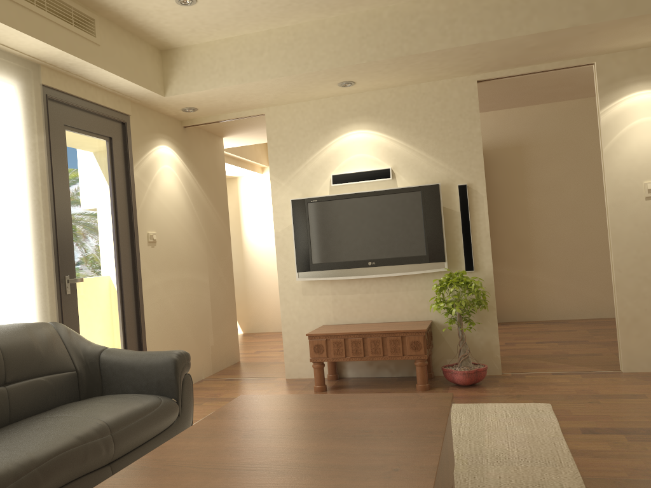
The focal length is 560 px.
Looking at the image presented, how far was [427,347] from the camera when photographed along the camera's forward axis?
4.52 m

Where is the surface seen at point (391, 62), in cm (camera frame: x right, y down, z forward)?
(51, -141, 439)

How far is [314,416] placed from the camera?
7.69ft

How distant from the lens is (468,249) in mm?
4869

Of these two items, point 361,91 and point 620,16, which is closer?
point 620,16

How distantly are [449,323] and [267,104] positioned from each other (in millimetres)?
2601

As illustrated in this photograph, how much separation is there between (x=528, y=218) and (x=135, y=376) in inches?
240

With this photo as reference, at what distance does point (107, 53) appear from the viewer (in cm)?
410

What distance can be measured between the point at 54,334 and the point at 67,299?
2.24ft

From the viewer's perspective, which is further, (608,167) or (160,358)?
(608,167)

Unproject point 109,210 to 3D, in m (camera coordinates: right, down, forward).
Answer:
(-1.74, -0.27, 4.53)

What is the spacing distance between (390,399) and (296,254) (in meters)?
2.83

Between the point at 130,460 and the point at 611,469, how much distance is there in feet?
7.72

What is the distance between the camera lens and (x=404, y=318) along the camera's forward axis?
5060mm

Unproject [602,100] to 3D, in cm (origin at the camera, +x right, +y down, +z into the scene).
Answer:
(227, -117, 461)

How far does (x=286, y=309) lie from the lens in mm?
5362

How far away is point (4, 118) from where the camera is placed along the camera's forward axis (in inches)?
138

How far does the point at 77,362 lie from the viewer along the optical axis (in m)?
3.36

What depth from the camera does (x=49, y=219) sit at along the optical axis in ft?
12.5

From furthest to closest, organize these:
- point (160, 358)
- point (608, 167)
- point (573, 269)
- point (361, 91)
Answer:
point (573, 269), point (361, 91), point (608, 167), point (160, 358)

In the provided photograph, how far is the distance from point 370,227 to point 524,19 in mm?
2040

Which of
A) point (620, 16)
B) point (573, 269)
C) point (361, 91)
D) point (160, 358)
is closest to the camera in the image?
point (160, 358)

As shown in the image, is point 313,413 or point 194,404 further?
point 194,404
